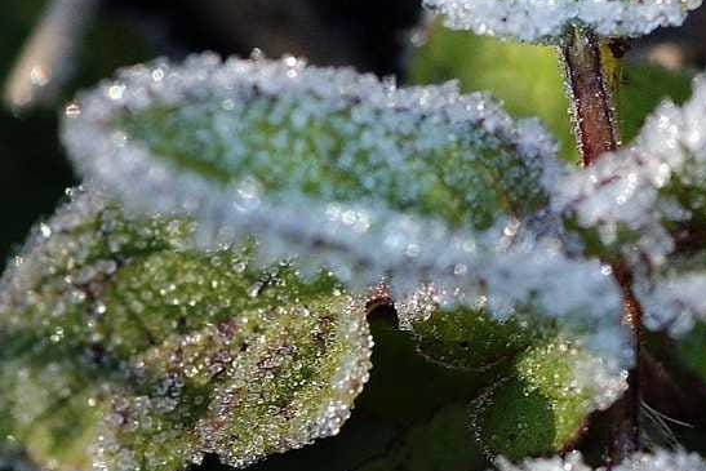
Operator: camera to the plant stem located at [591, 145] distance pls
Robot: The depth is 6.7 centimeters.
